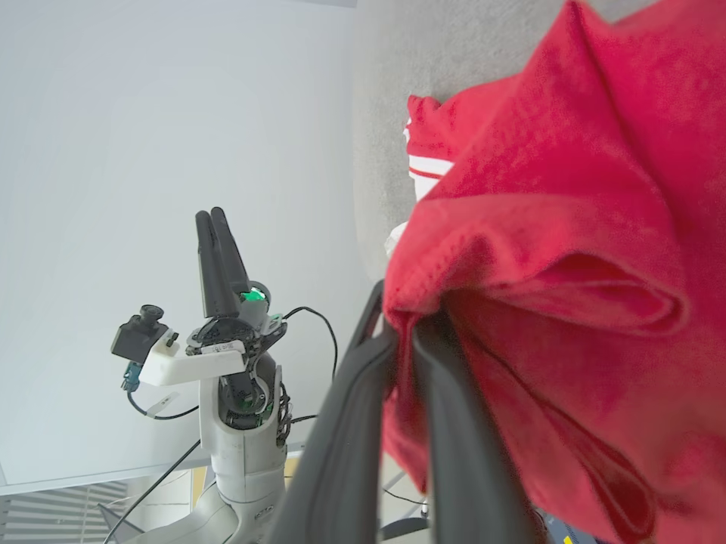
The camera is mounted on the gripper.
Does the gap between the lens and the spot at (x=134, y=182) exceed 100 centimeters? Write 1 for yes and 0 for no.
0
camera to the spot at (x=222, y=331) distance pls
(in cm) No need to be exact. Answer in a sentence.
From where the picture was taken, the spot at (x=222, y=331) is about 31 centimeters away.
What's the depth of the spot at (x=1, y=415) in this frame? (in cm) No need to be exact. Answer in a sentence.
Measured from the camera, the spot at (x=1, y=415) is 76 centimeters away.
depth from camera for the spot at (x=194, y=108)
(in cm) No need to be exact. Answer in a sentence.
The range from the camera to the spot at (x=194, y=108) is 72 centimeters.
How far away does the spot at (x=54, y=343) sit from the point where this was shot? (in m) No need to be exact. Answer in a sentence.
From where the picture was taken, the spot at (x=54, y=343) is about 0.75 meters away.
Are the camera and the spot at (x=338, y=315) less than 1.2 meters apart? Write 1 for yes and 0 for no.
1
